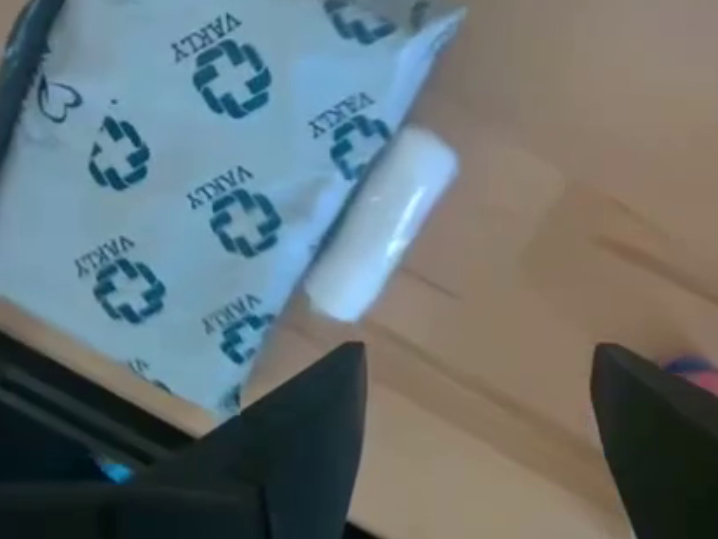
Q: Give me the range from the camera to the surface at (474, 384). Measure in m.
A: Approximately 0.24 m.
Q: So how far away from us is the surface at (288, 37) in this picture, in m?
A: Maybe 0.18 m.
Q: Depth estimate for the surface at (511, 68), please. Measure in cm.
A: The camera is 21 cm from the surface at (511, 68).
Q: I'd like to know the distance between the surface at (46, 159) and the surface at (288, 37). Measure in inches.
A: The distance is about 4 in.
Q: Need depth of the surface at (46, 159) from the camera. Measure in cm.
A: Its depth is about 20 cm.
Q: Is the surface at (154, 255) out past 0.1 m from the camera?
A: yep
